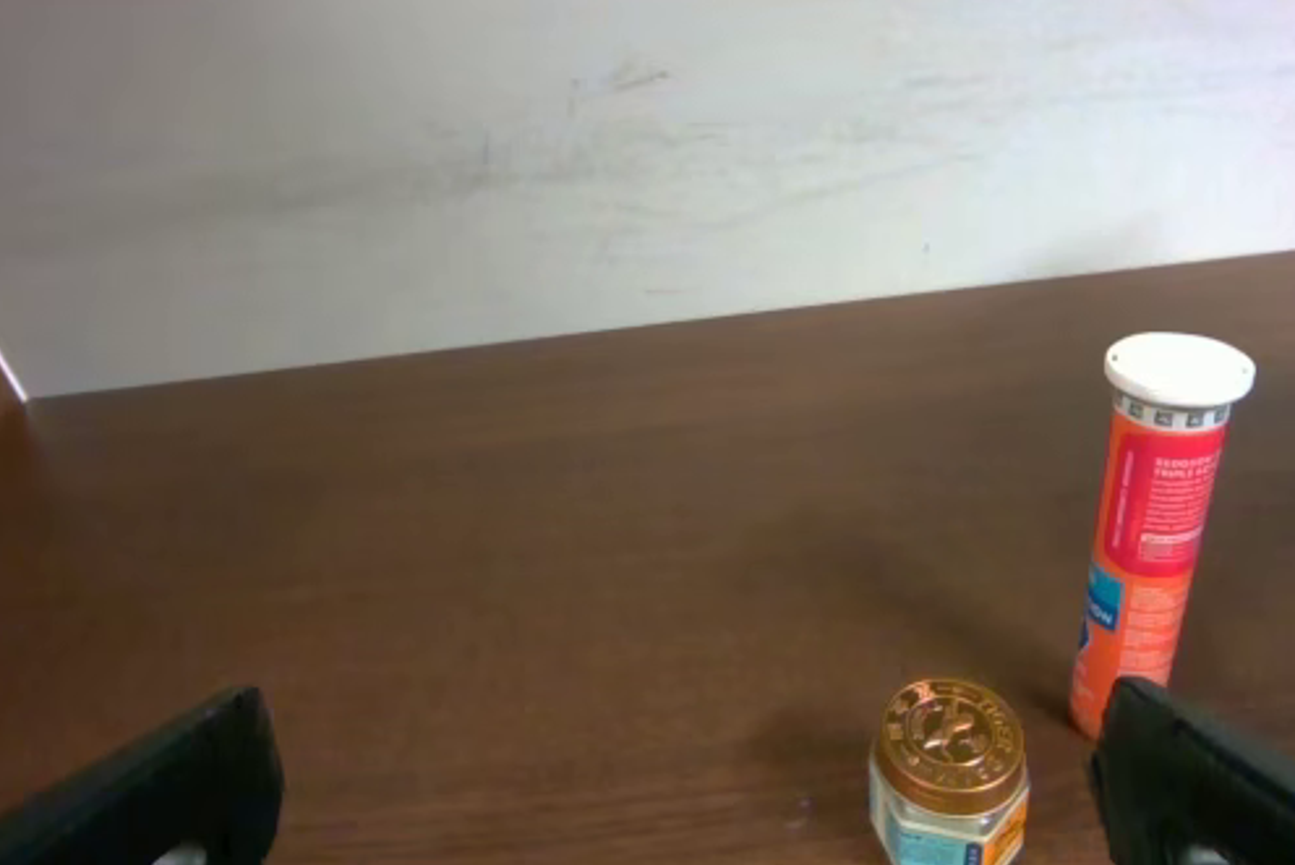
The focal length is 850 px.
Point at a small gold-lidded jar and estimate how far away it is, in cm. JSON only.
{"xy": [949, 767], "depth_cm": 21.9}
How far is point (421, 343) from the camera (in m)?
0.656
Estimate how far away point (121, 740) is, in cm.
33.7
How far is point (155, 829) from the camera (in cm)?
7.4
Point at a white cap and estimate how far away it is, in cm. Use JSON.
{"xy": [1189, 372], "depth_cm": 21.9}
